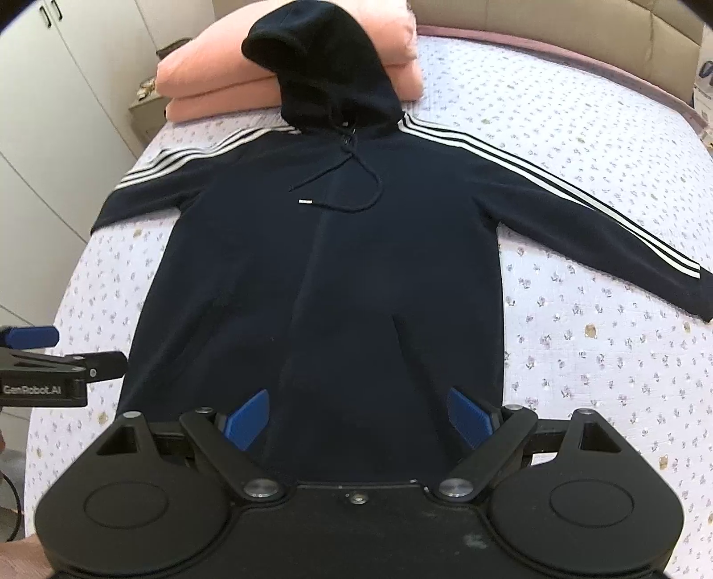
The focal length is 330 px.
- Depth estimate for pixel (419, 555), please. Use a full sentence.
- The depth of pixel (419, 555) is 4.0 cm.
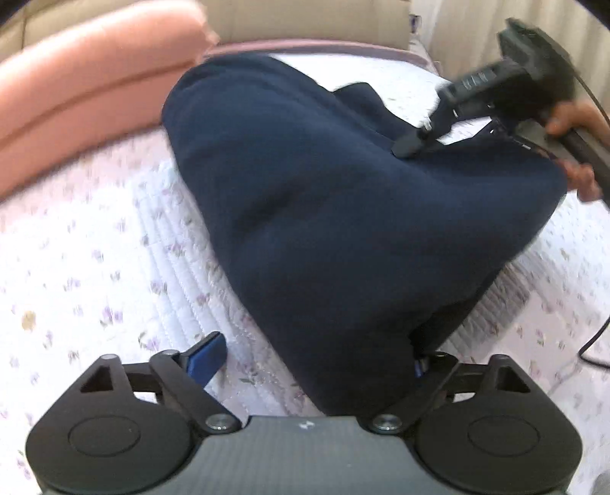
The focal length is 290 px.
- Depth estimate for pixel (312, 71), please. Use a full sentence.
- The depth of pixel (312, 71) is 55.4 cm.
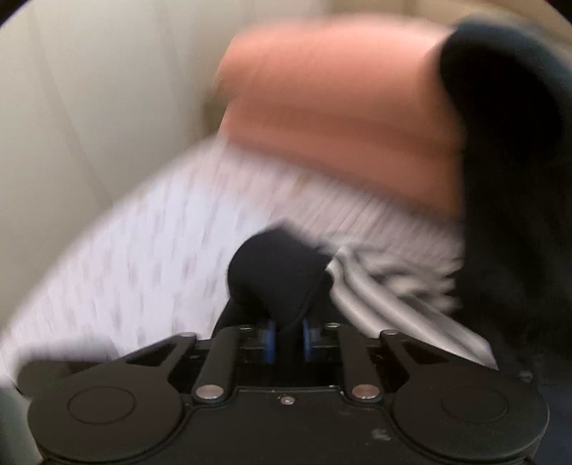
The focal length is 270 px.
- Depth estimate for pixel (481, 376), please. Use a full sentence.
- The depth of pixel (481, 376) is 5.2 cm.
